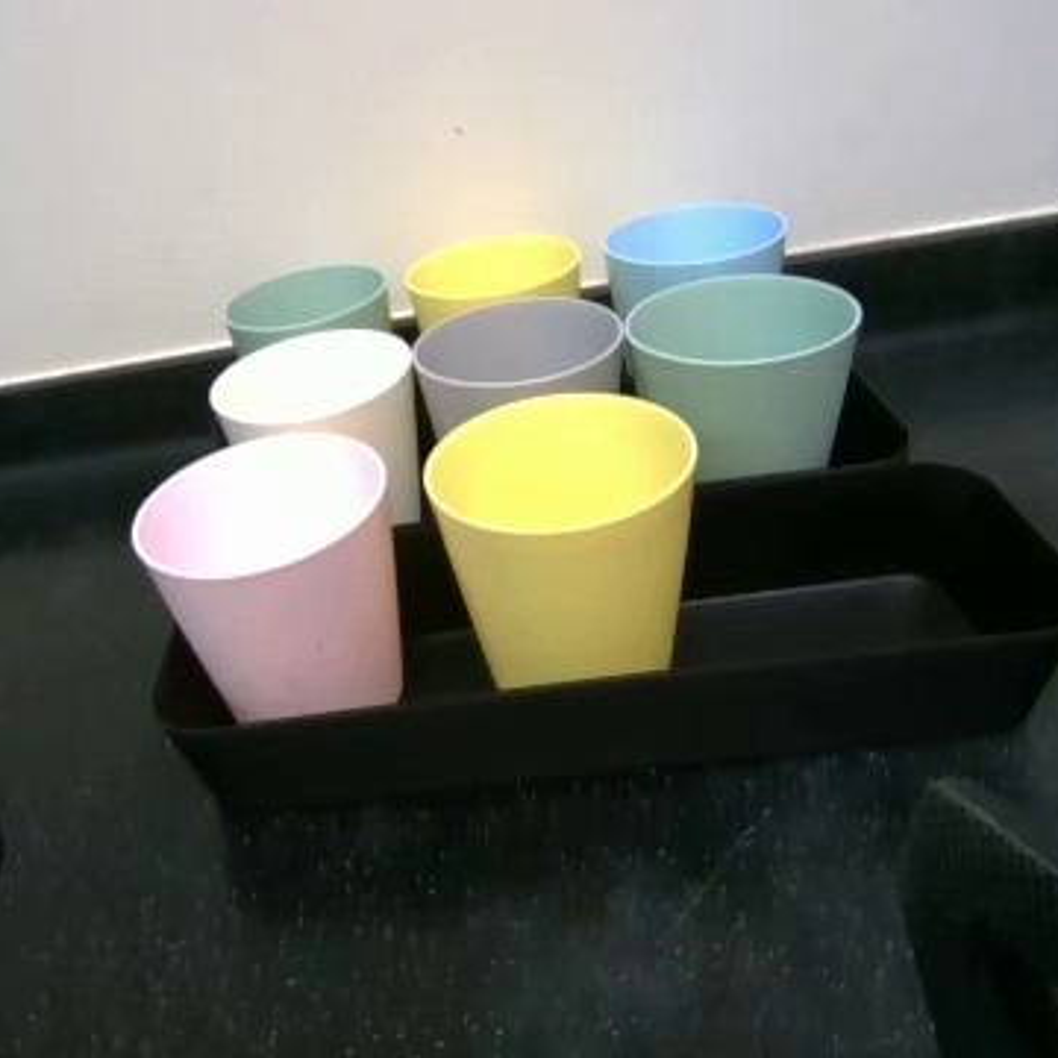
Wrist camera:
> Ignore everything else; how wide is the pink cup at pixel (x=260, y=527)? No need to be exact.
6 centimeters
